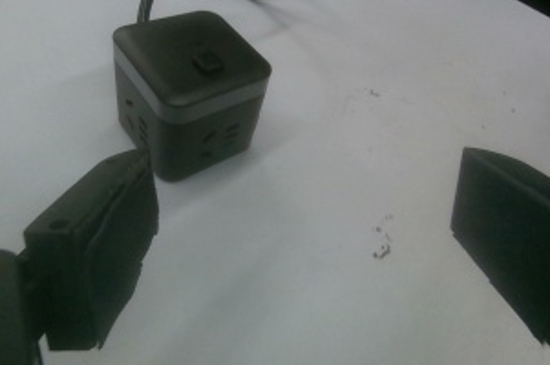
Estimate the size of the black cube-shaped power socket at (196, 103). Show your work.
Physical size ≈ 7.8 cm
Edges: (179, 15), (209, 165)
Size in pixels = √((209 − 179)² + (165 − 15)²) = 153 px
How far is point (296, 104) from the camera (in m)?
0.264
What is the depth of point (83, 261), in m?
0.063
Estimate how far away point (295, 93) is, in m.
0.271
